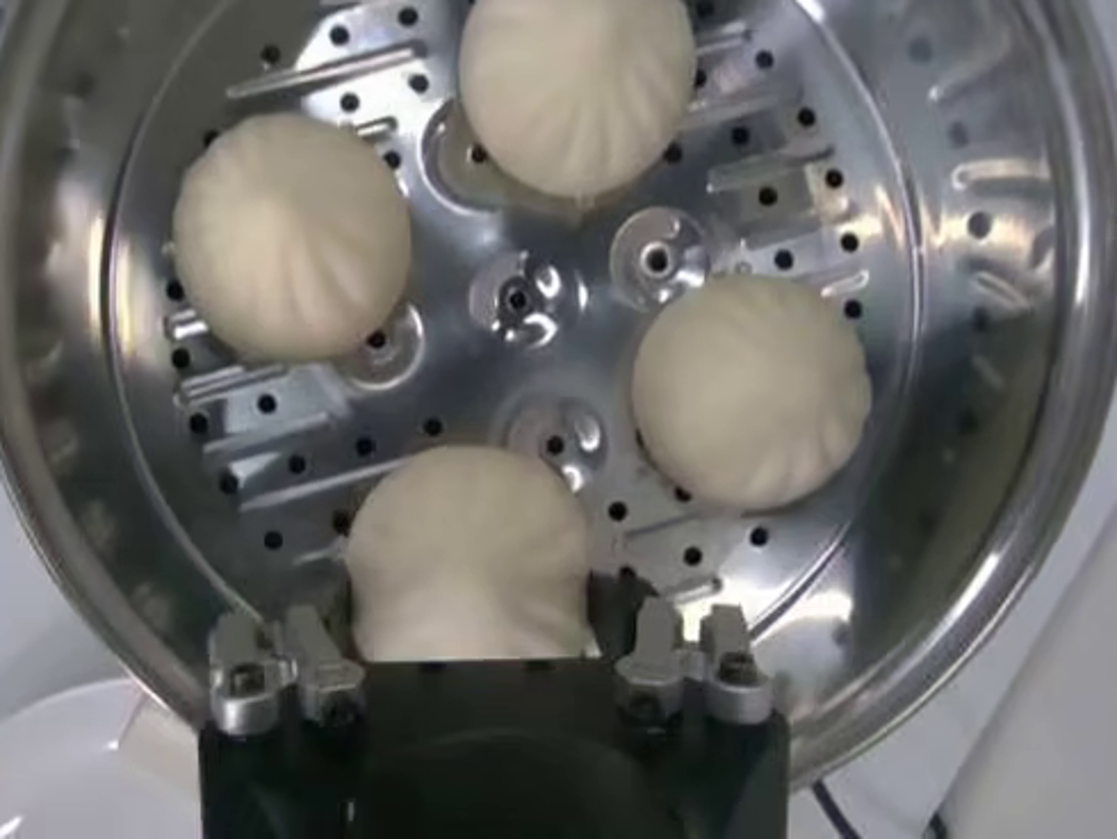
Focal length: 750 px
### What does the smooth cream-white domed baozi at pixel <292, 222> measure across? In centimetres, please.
About 7.1 centimetres

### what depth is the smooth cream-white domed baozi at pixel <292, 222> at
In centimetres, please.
About 21.4 centimetres

